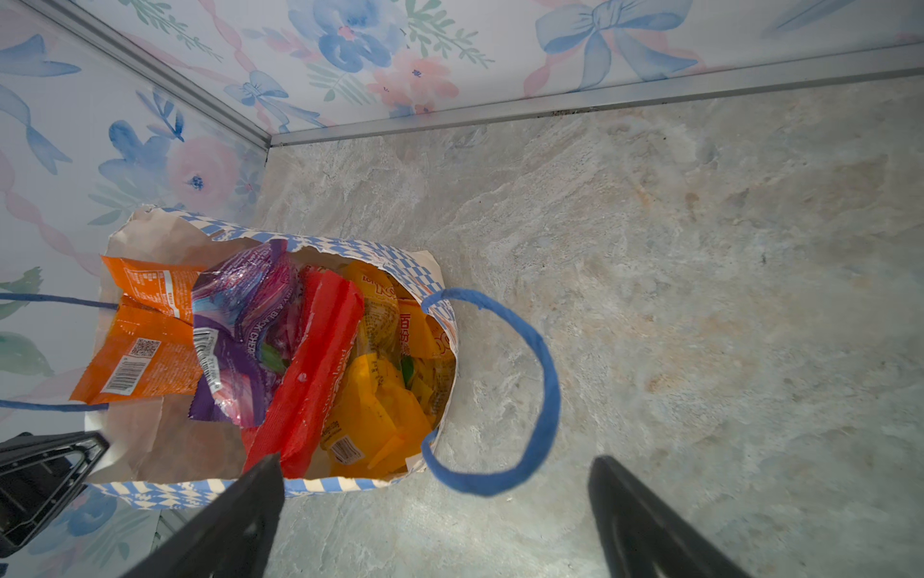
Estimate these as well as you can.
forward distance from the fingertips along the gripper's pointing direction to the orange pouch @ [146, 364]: 14.5 cm
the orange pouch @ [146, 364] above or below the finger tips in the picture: Above
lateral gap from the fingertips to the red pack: Left by 10.2 cm
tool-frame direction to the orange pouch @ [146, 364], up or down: Down
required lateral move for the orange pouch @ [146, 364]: Left
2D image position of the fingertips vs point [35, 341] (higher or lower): Lower
